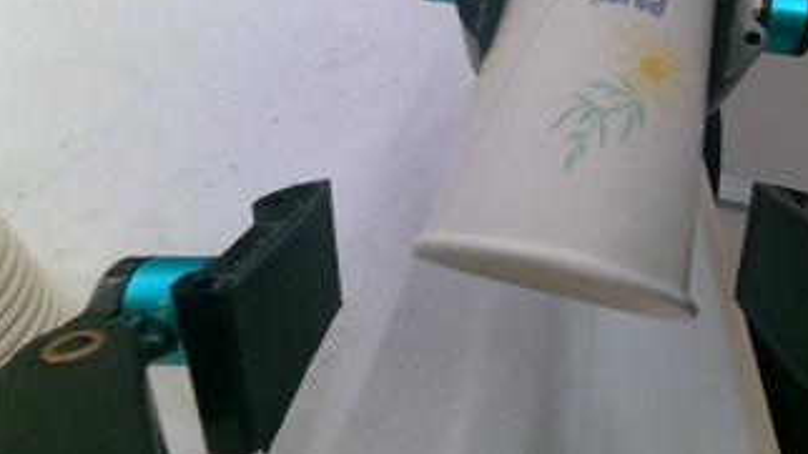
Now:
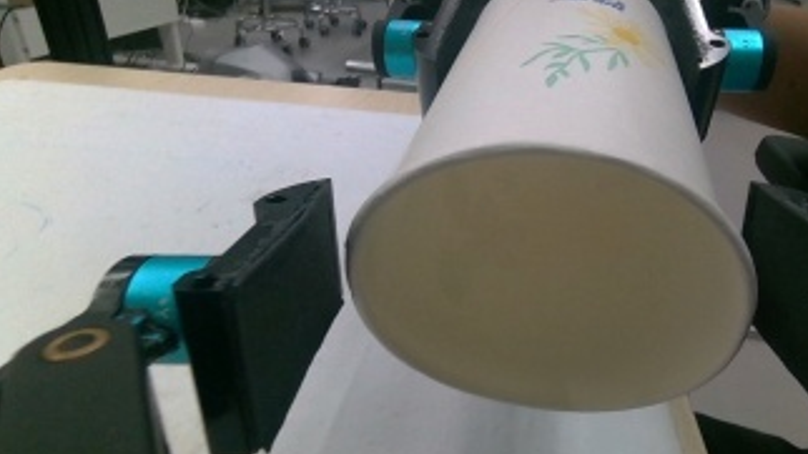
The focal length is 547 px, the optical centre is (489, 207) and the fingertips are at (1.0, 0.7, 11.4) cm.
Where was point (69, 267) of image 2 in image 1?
[178, 129]
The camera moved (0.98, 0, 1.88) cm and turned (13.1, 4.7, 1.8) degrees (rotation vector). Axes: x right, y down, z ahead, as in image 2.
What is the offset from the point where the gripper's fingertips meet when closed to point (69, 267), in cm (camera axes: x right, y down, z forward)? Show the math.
Match in image 1: (178, 129)
Lens distortion: small
Without the rotation = (178, 129) rotated by (-13.1, -4.7, -1.8) degrees = (117, 265)
Disparity in x = 117 - 69 = 48 px
Pixels from centre = 117 - 489 = -372 px
Depth = (focal length × move right - pixels from centre × move ahead) / disparity = (547 × 0.98 - (-372) × 1.88) / 48 = (536.06 - (-699.36)) / 48 = 1235.42 / 48 = 25.7 cm
Right of the camera ≈ -20.0 cm
Down from the camera ≈ 2.8 cm
Offset = (right, down, depth) - fingertips = (-20.0, 2.8, 25.7) - (1.0, 0.7, 11.4) = (-21.0, 2.1, 14.3) cm
If I closed now, would that point be between the fingertips? no
